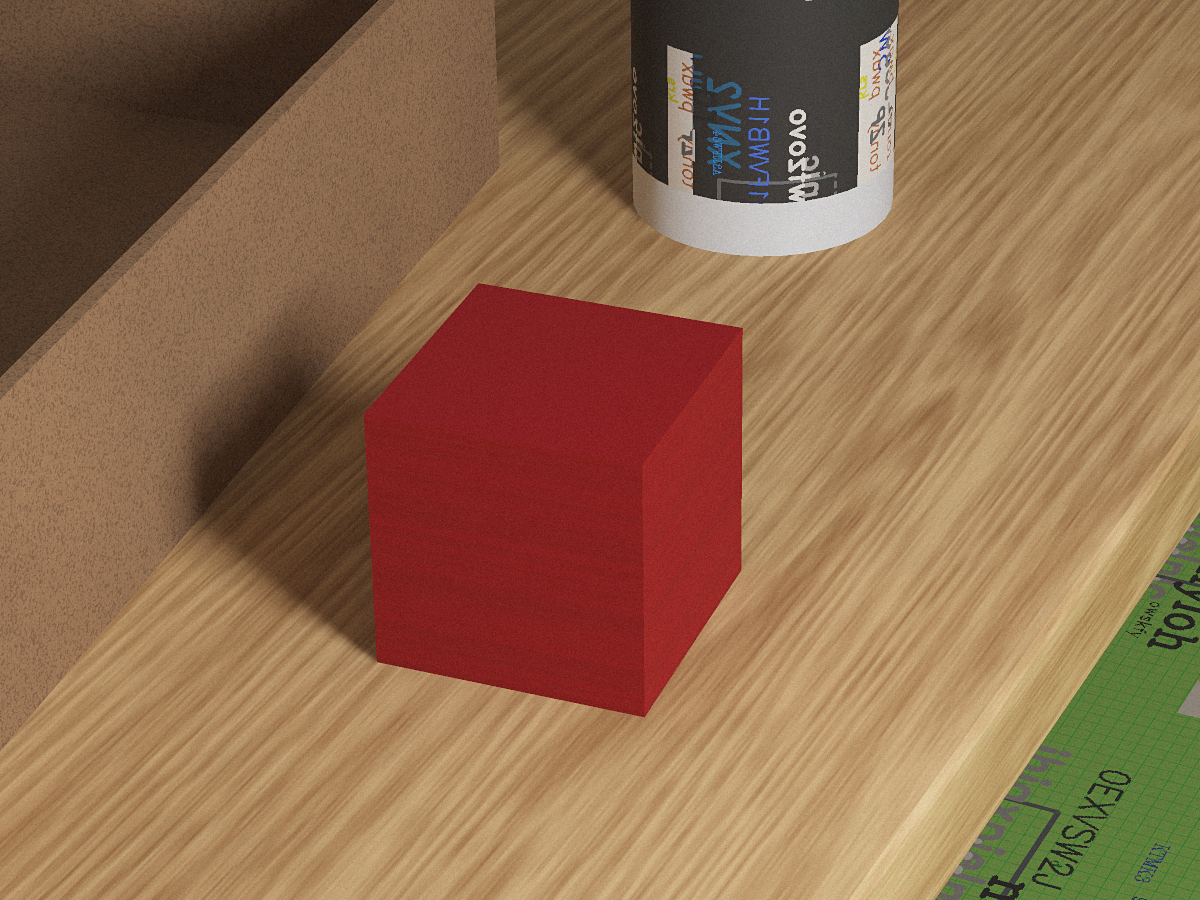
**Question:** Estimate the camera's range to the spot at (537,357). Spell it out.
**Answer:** seventy-nine centimetres

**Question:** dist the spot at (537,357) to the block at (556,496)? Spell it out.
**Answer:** four centimetres

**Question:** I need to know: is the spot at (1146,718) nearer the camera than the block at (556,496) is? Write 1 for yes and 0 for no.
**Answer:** 0

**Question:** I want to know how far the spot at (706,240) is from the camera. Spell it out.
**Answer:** ninety-six centimetres

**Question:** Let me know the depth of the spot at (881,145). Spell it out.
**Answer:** ninety-six centimetres

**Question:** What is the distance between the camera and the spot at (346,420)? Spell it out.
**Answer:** eighty-nine centimetres

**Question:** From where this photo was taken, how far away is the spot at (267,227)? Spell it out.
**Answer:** eighty-six centimetres

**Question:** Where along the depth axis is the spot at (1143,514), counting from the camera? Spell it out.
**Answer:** eighty-five centimetres

